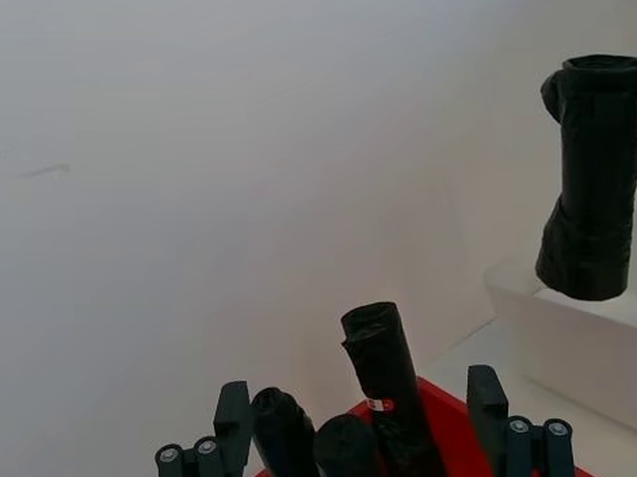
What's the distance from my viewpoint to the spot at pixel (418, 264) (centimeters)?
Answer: 60.5 cm
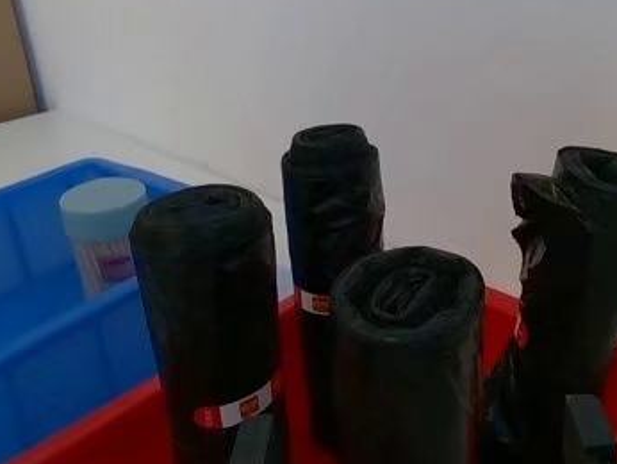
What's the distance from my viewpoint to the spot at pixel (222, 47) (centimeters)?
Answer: 59.2 cm
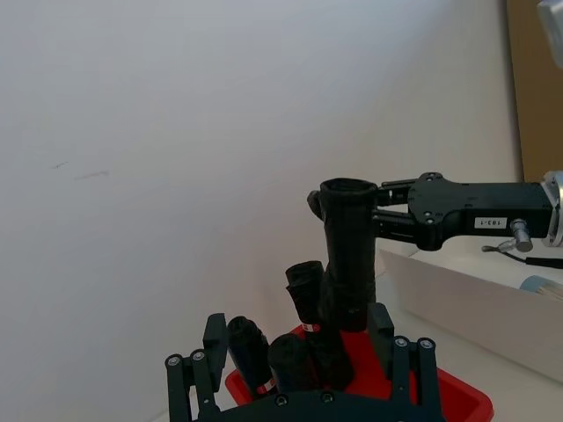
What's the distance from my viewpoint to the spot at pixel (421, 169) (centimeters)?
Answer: 69.0 cm
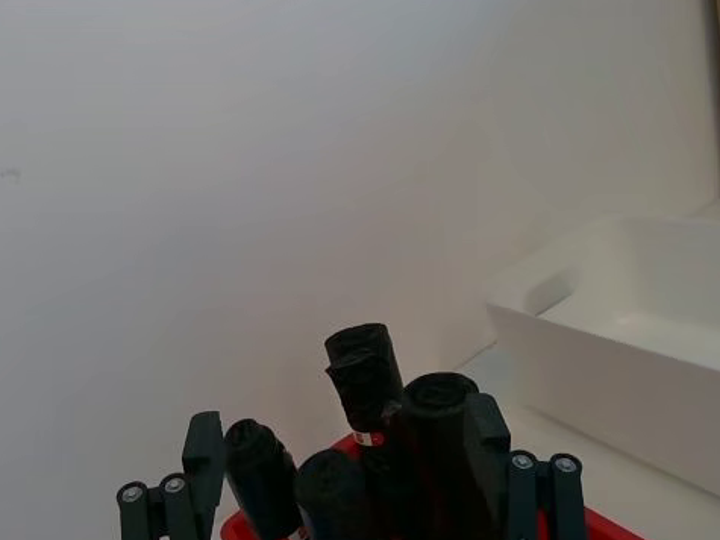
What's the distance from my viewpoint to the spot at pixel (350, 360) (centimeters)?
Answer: 42.0 cm
